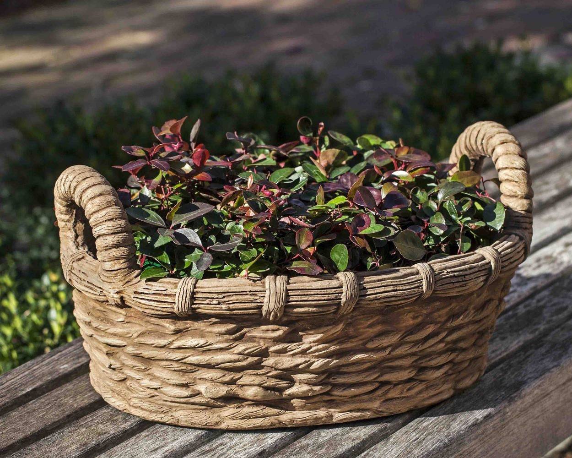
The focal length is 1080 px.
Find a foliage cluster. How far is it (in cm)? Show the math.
Location: (297, 205)
Edges: (123, 203), (503, 208)
Size in the image = sqrt((503 - 123)^2 + (208 - 203)^2) = 380 px
True size: about 35.6 cm
Distance = focal length * true size / size in the image = 1080 * 35.6 / 380 = 101.2 cm
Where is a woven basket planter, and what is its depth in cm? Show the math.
Location: (285, 318)
Edges: (82, 331), (501, 307)
Size in the image = sqrt((501 - 82)^2 + (331 - 307)^2) = 420 px
True size: about 37.7 cm
Distance = focal length * true size / size in the image = 1080 * 37.7 / 420 = 96.9 cm
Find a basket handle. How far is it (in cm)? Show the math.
Location: (506, 171)
Edges: (475, 123), (529, 249)
Size in the image = sqrt((529 - 475)^2 + (249 - 123)^2) = 137 px
True size: about 13.2 cm
Distance = focal length * true size / size in the image = 1080 * 13.2 / 137 = 104.1 cm
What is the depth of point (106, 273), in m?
0.958
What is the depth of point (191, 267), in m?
0.992
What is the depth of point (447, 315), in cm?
99.0
